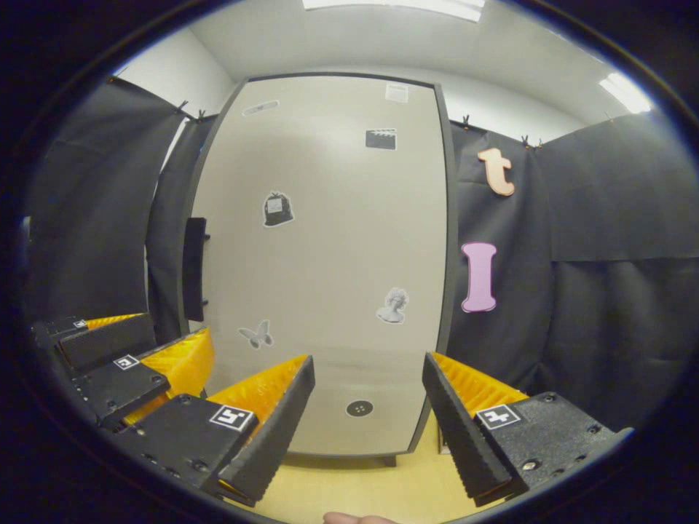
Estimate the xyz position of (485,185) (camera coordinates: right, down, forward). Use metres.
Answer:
(0.544, -0.360, 0.778)

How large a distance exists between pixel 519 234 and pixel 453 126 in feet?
2.05

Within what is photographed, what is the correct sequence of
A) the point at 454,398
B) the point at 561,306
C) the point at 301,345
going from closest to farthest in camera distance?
the point at 454,398 → the point at 301,345 → the point at 561,306

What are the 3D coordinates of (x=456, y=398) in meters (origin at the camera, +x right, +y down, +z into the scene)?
(0.049, 0.073, 0.083)

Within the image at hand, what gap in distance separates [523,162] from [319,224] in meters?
1.07

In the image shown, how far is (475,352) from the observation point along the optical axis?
70.9 centimetres

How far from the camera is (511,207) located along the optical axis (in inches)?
29.48

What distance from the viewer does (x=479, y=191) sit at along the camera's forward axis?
78.1 cm

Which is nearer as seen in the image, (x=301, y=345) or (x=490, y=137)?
(x=301, y=345)

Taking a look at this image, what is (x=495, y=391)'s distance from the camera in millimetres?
77

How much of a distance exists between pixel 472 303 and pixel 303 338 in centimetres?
68.5

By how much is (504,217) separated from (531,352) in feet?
2.12

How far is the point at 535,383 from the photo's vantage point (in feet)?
2.05

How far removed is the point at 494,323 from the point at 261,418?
878 mm

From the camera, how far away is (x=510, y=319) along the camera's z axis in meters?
0.70

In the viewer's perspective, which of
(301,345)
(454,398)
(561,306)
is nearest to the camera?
(454,398)

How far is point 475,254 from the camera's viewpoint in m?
0.75

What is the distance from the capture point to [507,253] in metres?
0.73

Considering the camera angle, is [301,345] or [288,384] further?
[301,345]

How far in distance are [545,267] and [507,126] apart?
816mm

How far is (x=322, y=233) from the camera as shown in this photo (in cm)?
26.9

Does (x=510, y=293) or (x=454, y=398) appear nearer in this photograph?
(x=454, y=398)

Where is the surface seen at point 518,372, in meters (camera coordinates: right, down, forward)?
(0.696, 0.522, 0.672)
